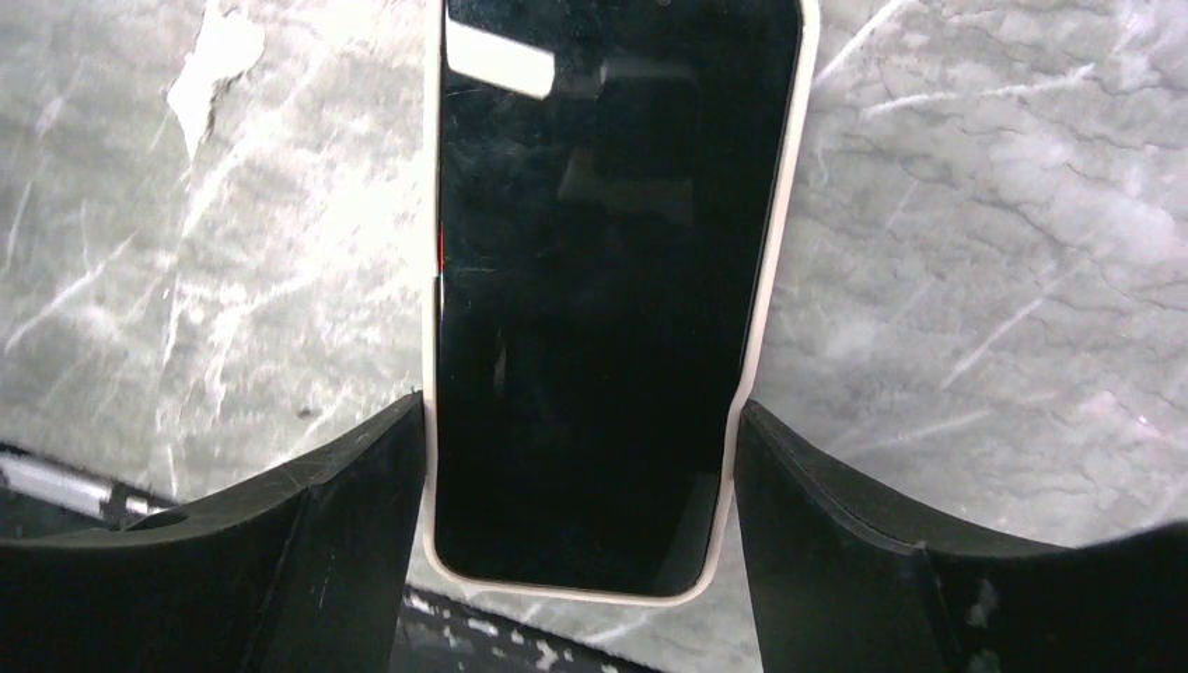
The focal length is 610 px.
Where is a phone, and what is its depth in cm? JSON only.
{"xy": [617, 105], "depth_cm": 12.4}
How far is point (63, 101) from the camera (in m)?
0.14
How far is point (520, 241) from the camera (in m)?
0.13
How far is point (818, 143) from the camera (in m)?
0.13
